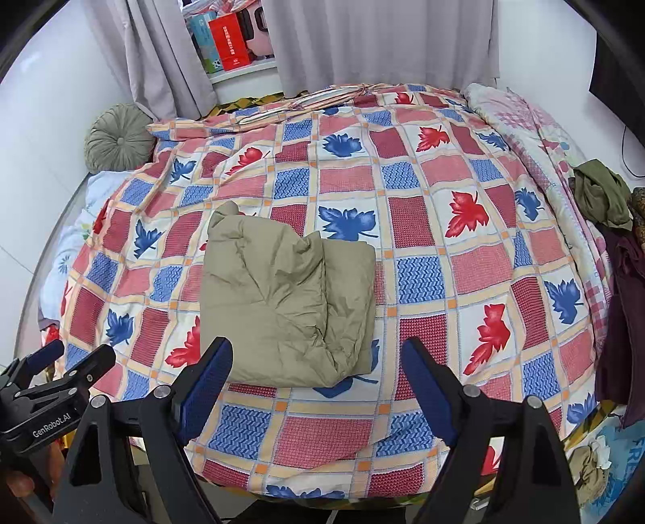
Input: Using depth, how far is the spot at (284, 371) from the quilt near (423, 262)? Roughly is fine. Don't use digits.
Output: fourteen inches
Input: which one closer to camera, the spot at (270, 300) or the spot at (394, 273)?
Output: the spot at (270, 300)
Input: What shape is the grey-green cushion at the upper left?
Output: Round
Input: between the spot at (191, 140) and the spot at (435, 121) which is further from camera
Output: the spot at (191, 140)
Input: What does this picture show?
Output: Robot arms reach toward a bed covered with a colourful patchwork leaf-pattern quilt, with a folded olive-beige padded cover lying on top.
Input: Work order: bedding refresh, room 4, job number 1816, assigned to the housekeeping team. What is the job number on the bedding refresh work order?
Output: 1816
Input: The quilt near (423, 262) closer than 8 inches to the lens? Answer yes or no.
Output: no
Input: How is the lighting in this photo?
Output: The scene is brightly and evenly lit.
